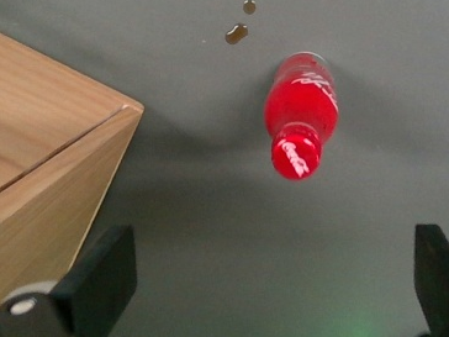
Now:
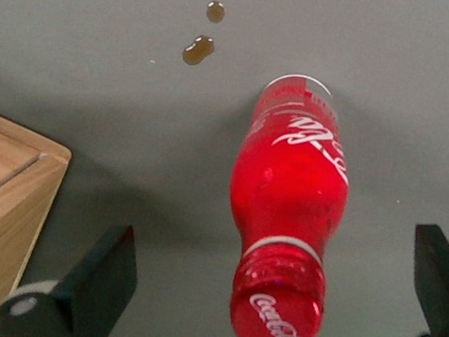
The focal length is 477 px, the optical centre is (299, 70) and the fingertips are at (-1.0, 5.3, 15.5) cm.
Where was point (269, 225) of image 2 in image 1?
[289, 118]
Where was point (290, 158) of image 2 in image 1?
[302, 89]
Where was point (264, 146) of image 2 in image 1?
[286, 84]
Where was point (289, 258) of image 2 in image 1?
[302, 130]
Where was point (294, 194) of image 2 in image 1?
[304, 107]
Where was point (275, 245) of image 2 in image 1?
[293, 125]
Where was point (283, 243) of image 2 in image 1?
[298, 125]
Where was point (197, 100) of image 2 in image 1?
[235, 69]
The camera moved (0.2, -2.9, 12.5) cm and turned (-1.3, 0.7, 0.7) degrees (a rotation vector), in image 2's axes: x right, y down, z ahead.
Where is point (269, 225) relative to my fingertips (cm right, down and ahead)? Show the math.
Match in image 1: (289, 118)
Lens distortion: small
With the camera's turn undone = (289, 118) rotated by (1.3, -0.7, -0.7) degrees = (284, 107)
Parallax in y = 107 − 225 = -118 px
Pixels from centre = 107 − 70 = 37 px
Depth = (focal length × move down − pixels from centre × move ahead) ÷ parallax = (477 × (-2.9) − 37 × 12.5) ÷ (-118) = (-1383.3 − 462.5) ÷ (-118) = -1845.8 ÷ (-118) = 15.6 cm
Right of the camera = (x − centre x) × depth ÷ focal length = (269 − 299) × 15.6 ÷ 477 = -1.0 cm
Down from the camera = (y − centre y) × depth ÷ focal length = (225 − 70) × 15.6 ÷ 477 = 5.1 cm
From the fingertips = (right, down, depth) − fingertips = (-1.0, 5.1, 15.6) − (-1.0, 5.3, 15.5) = (0.0, -0.2, 0.1) cm
Between the fingers? yes
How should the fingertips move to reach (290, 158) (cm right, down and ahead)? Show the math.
Match in image 1: (302, 89)
Lens distortion: small
With the camera's turn undone = (302, 89) rotated by (1.3, -0.7, -0.7) degrees = (296, 78)
Parallax in y = 78 − 158 = -80 px
Pixels from centre = 78 − 70 = 8 px
Depth = (focal length × move down − pixels from centre × move ahead) ÷ parallax = (477 × (-2.9) − 8 × 12.5) ÷ (-80) = (-1383.3 − 100) ÷ (-80) = -1483.3 ÷ (-80) = 18.5 cm
Right of the camera = (x − centre x) × depth ÷ focal length = (290 − 299) × 18.5 ÷ 477 = -0.3 cm
Down from the camera = (y − centre y) × depth ÷ focal length = (158 − 70) × 18.5 ÷ 477 = 3.4 cm
From the fingertips = (right, down, depth) − fingertips = (-0.3, 3.4, 18.5) − (-1.0, 5.3, 15.5) = (0.7, -1.9, 3.0) cm
Between the fingers? no
